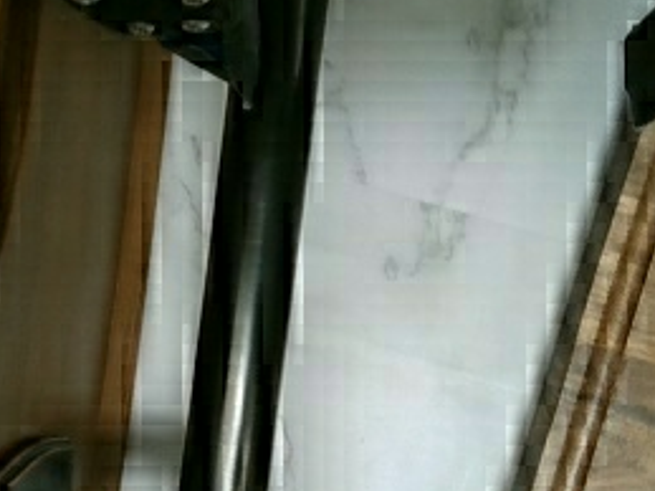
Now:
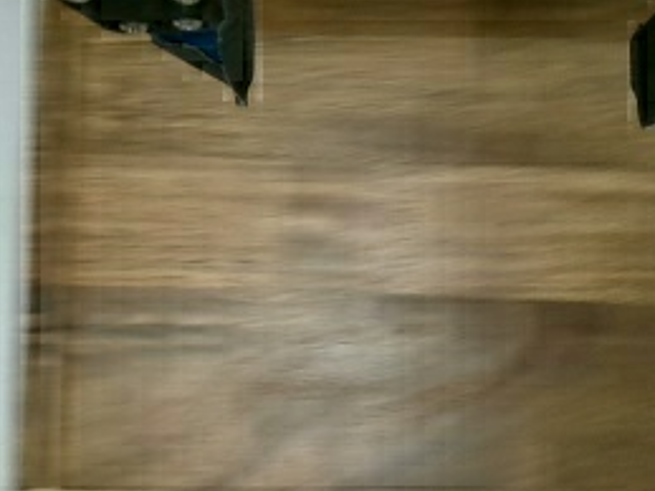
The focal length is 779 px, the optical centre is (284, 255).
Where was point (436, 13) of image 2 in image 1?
out of view
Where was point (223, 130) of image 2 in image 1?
out of view
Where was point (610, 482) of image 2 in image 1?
out of view
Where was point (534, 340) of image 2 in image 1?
out of view
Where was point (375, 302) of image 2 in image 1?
out of view
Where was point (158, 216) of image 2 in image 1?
out of view
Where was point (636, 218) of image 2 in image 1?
out of view
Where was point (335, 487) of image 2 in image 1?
out of view
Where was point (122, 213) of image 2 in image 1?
out of view
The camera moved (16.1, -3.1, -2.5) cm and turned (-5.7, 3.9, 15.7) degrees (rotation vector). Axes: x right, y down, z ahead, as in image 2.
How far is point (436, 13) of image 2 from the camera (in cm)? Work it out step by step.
Same point in image 1: out of view, so can't triangulate
Depth by eye ≈ 26.0 cm
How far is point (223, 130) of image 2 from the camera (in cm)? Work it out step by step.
Same point in image 1: out of view, so can't triangulate
Depth by eye ≈ 26.4 cm
